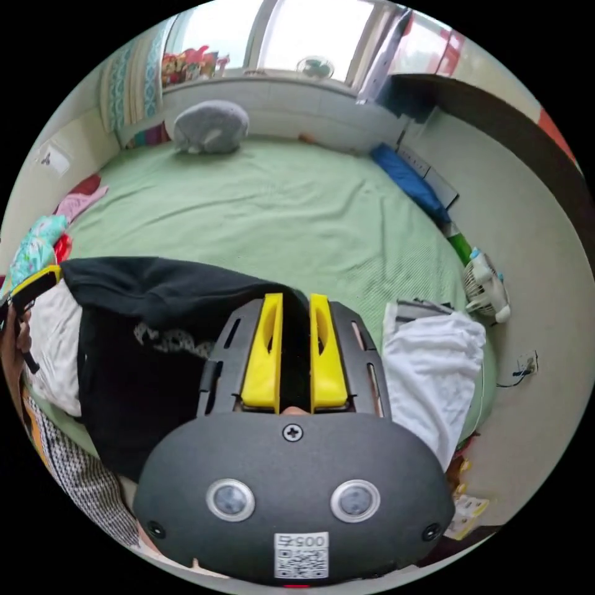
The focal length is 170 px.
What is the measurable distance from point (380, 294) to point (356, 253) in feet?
0.37

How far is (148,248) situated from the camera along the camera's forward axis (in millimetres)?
296

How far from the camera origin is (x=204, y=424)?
4.4 cm

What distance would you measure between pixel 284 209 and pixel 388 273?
0.31 meters

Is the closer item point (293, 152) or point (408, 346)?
point (408, 346)

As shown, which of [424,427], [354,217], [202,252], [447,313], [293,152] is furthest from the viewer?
[293,152]

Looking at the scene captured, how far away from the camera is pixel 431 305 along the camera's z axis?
10.25 inches

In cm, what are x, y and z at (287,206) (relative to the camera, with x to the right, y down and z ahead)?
(-3.2, -26.1, 43.4)

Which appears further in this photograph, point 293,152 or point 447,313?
point 293,152

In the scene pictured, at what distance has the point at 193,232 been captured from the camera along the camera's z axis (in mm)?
338

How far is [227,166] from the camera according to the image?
519 millimetres

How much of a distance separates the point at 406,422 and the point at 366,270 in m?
0.31

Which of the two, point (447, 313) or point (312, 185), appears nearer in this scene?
point (447, 313)

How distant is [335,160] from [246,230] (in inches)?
28.12

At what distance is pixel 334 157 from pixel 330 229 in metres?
0.67

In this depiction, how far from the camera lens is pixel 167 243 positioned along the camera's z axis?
31.1 centimetres

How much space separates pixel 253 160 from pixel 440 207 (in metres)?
0.86

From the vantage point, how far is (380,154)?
2.579 feet

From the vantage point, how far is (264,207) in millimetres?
419

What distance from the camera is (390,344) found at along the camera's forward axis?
0.25 m

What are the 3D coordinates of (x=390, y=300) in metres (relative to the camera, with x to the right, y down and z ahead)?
(0.197, -0.002, 0.345)

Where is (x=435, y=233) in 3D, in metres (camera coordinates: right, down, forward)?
(0.570, -0.284, 0.559)

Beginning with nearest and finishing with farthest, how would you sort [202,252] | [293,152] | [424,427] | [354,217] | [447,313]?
[424,427], [447,313], [202,252], [354,217], [293,152]
